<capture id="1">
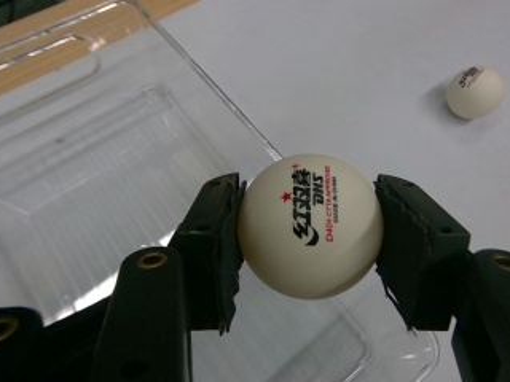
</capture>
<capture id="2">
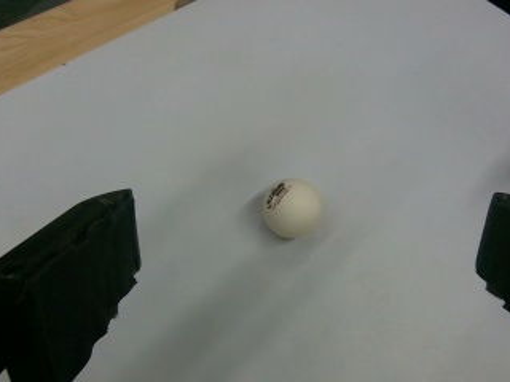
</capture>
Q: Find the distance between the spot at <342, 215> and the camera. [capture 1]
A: 7.3 centimeters
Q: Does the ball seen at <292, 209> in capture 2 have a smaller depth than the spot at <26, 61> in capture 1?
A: Yes
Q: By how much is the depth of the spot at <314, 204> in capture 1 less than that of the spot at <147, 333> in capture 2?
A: 13.8 centimeters
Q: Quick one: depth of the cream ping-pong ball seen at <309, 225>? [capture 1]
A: 7.2 centimeters
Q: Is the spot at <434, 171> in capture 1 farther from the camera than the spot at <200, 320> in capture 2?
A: Yes
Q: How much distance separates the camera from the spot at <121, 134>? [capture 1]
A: 26.2 centimeters
